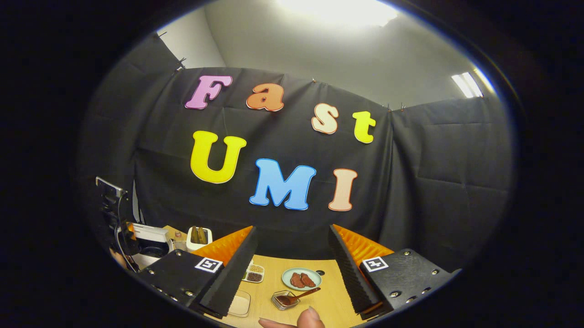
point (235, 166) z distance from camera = 0.751 meters
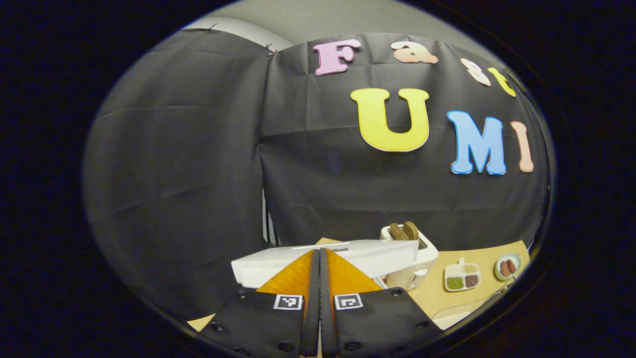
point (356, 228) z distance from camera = 0.691 meters
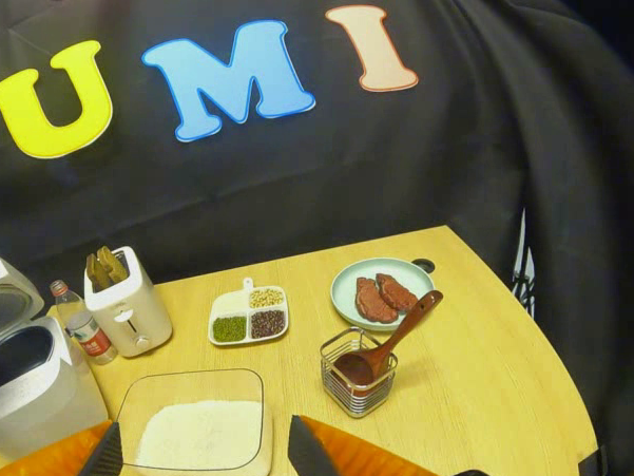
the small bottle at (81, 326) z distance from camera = 0.498 meters
